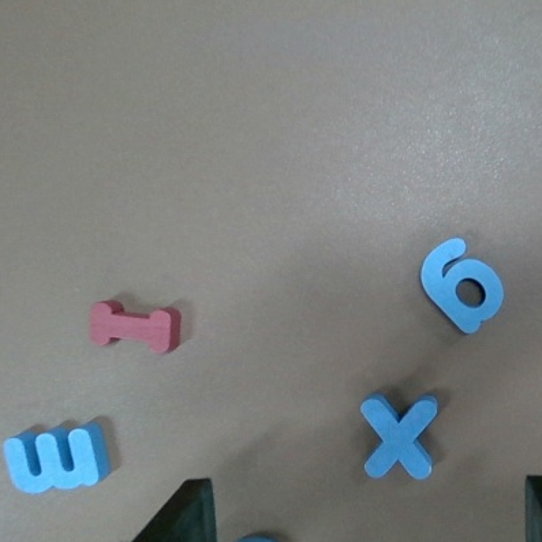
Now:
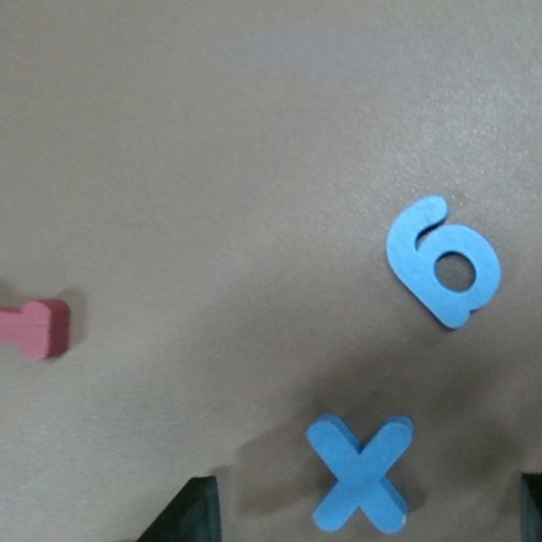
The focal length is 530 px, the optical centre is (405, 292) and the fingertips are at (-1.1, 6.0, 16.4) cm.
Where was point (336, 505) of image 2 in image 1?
[381, 459]
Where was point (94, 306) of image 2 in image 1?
[200, 313]
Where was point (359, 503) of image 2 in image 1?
[398, 457]
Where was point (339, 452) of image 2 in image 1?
[383, 421]
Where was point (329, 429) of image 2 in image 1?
[376, 404]
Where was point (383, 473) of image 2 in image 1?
[415, 437]
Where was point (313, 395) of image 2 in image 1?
[363, 379]
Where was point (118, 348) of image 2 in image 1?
[217, 344]
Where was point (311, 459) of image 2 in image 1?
[363, 425]
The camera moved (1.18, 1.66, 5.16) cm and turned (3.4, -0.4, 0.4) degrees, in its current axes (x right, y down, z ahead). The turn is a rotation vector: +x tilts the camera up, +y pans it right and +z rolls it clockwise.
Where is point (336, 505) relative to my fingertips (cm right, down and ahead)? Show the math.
Same point in image 1: (381, 459)
Lens distortion: small
Corrected for the turn = (381, 459) rotated by (-3.4, 0.4, -0.4) degrees = (386, 494)
Parallax in x = 386 - 336 = 50 px
Pixels from centre = 386 - 405 = -19 px
Depth = (focal length · move right - pixels from centre · move ahead) / parallax = (530 · 1.18 - (-19) · 5.16) / 50 = (625.4 - (-98.04)) / 50 = 723.44 / 50 = 14.5 cm
Right of the camera = (x - centre x) · depth / focal length = (336 - 405) · 14.5 / 530 = -1.9 cm
Down from the camera = (y - centre y) · depth / focal length = (505 - 292) · 14.5 / 530 = 5.8 cm
From the fingertips = (right, down, depth) - fingertips = (-1.9, 5.8, 14.5) - (-1.1, 6.0, 16.4) = (-0.8, -0.2, -1.9) cm
Would closing now pinch that exact spot? yes
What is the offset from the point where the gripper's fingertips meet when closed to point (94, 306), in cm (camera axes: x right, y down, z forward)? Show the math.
Same point in image 1: (200, 313)
Lens distortion: small
Corrected for the turn = (200, 313) rotated by (-3.4, 0.4, -0.4) degrees = (204, 346)
Parallax in x = 204 - 94 = 110 px
Pixels from centre = 204 - 405 = -201 px
Depth = (focal length · move right - pixels from centre · move ahead) / parallax = (530 · 1.18 - (-201) · 5.16) / 110 = (625.4 - (-1037.16)) / 110 = 1662.56 / 110 = 15.1 cm
Right of the camera = (x - centre x) · depth / focal length = (94 - 405) · 15.1 / 530 = -8.9 cm
Down from the camera = (y - centre y) · depth / focal length = (306 - 292) · 15.1 / 530 = 0.4 cm
From the fingertips = (right, down, depth) - fingertips = (-8.9, 0.4, 15.1) - (-1.1, 6.0, 16.4) = (-7.8, -5.6, -1.3) cm
Would closing now pinch that exact spot? no
